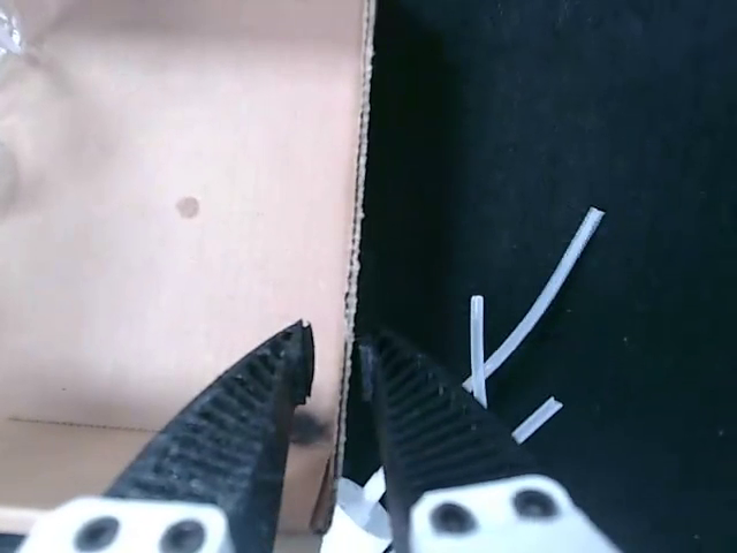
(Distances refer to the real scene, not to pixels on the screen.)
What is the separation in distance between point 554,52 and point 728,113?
54mm

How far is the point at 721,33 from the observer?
0.506 feet

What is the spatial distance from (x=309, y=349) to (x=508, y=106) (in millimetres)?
93

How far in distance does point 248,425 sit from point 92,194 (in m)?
0.100

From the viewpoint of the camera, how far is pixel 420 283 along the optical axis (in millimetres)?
154

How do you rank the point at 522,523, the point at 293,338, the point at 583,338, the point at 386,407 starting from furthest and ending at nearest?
the point at 583,338 → the point at 293,338 → the point at 386,407 → the point at 522,523

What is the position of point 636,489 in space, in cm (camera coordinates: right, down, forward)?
(7.8, 6.3, 15.0)

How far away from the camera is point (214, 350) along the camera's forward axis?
0.154 m

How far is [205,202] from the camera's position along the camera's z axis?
15.6 cm

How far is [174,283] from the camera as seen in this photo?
6.13 inches

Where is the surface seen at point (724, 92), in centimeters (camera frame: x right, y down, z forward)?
(10.7, -5.2, 15.3)

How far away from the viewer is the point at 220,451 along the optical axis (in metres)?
0.090

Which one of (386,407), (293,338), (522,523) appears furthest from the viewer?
(293,338)

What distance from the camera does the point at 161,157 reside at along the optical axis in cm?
15.8

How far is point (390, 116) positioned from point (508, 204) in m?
0.044

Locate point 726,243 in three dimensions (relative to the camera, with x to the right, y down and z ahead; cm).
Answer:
(10.6, -0.7, 15.2)

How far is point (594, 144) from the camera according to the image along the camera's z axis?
15.4 cm

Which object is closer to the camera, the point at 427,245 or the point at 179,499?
the point at 179,499

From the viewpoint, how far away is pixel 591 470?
0.494 feet

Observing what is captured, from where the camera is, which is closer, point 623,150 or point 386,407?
point 386,407

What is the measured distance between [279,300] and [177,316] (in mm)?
31

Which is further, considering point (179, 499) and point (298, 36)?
point (298, 36)

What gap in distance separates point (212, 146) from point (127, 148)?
0.026m
